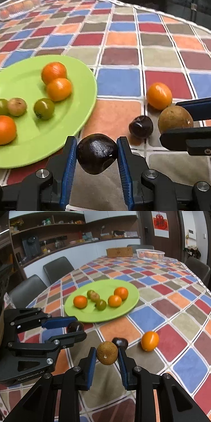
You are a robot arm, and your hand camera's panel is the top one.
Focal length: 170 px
<question>What's the distance from my viewpoint to the dark plum @ 97,153?</question>
<answer>109 mm.</answer>
<question>Does the dark plum @ 97,153 measure less than 17 mm from side to side? (Y/N)</question>
<answer>N.</answer>
<question>what depth is the green plate @ 30,154 at</question>
<answer>169 mm.</answer>
